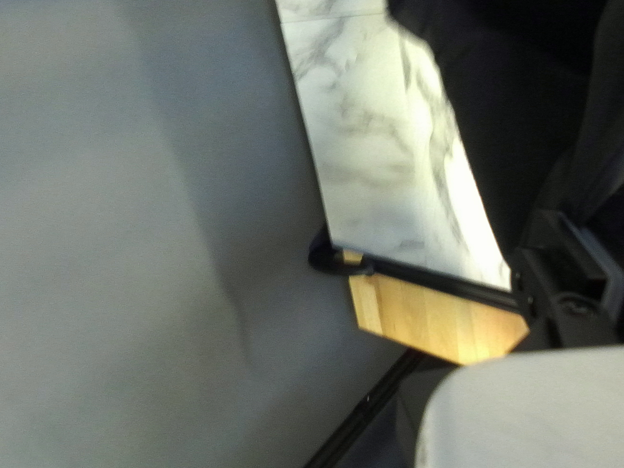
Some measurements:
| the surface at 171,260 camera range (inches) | 22.3 |
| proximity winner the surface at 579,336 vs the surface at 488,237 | surface at 579,336 |
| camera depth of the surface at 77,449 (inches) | 21.0 |
